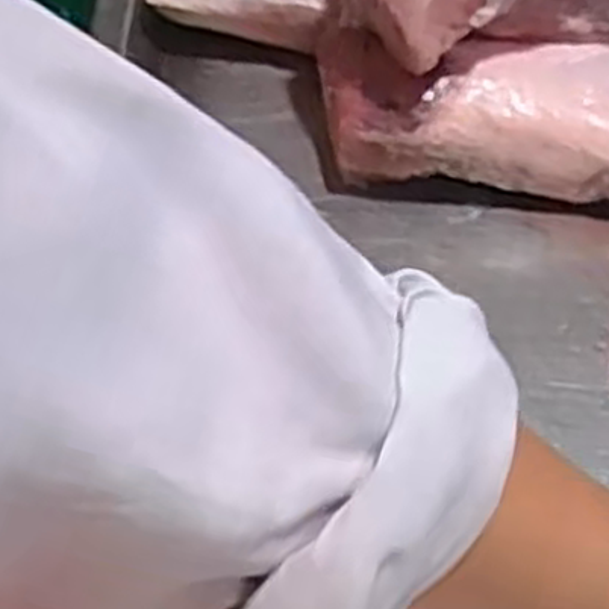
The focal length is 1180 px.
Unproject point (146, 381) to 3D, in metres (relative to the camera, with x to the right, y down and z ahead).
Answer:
(-0.039, 0.019, 0.297)

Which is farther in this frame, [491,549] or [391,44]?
[391,44]

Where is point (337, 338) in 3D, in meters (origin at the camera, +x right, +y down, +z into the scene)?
(0.009, 0.009, 0.331)

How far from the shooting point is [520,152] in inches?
27.95

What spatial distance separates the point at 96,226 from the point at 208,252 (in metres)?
0.03

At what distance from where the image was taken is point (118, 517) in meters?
0.30

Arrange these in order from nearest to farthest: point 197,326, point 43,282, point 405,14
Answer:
point 43,282, point 197,326, point 405,14

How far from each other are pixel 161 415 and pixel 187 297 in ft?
0.10

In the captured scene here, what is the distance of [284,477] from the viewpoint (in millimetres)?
329

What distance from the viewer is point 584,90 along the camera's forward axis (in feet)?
2.36

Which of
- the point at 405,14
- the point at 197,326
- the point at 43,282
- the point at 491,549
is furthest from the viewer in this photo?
the point at 405,14

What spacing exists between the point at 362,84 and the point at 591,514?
0.39m

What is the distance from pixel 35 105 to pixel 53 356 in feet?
0.21

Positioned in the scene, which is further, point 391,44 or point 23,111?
point 391,44

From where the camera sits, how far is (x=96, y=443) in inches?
11.24

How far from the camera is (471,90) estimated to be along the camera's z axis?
0.71 meters

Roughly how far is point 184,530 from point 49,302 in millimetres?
75

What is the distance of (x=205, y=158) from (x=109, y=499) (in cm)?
9.2

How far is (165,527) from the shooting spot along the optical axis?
0.31 m

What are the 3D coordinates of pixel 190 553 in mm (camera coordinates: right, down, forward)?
(-30, 67, 325)

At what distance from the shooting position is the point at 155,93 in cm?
31.5

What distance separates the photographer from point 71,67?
30.2 cm
